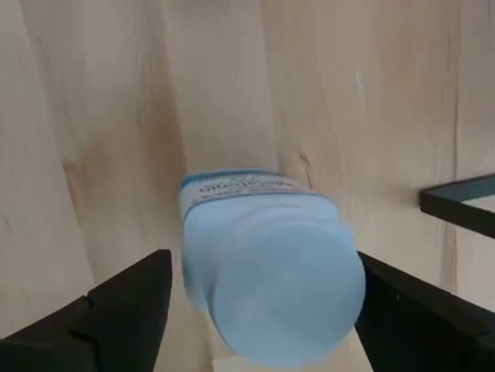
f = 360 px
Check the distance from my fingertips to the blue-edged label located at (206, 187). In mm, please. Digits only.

35

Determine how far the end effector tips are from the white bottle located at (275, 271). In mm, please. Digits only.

23

